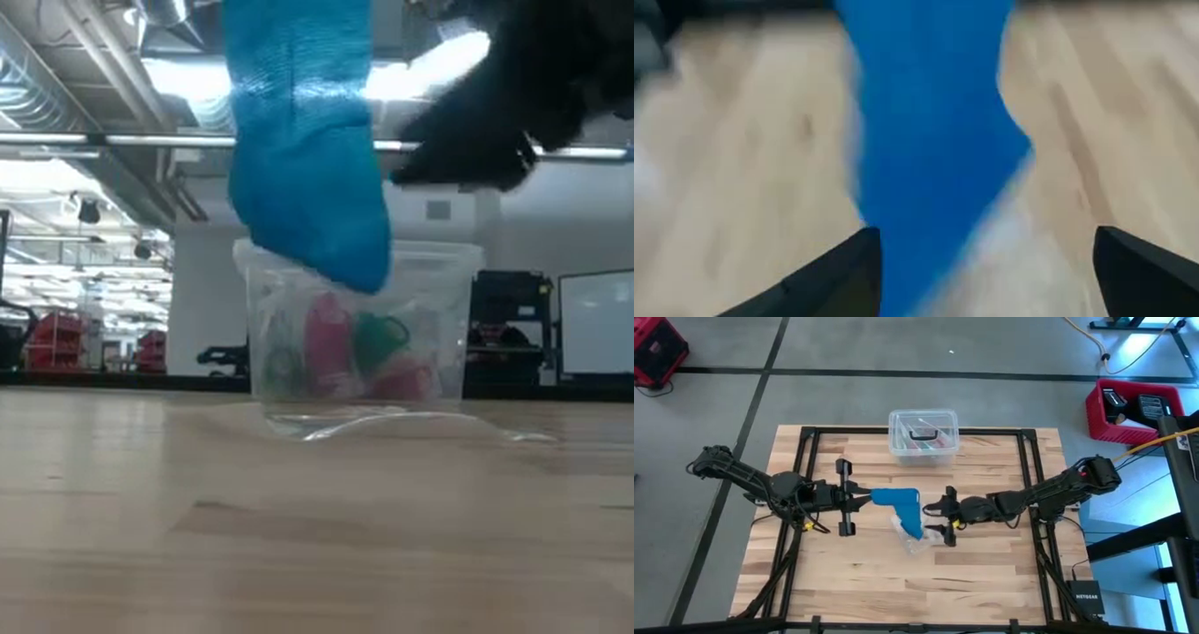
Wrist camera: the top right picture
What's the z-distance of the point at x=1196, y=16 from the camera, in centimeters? 47.3 cm
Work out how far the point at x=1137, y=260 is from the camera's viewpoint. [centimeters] 8.1 cm
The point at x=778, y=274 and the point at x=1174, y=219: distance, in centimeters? 27.9 cm
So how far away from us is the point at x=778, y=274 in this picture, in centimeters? 28.6 cm
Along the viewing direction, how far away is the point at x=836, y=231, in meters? 0.307 m
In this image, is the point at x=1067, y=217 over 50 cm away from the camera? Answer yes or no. no
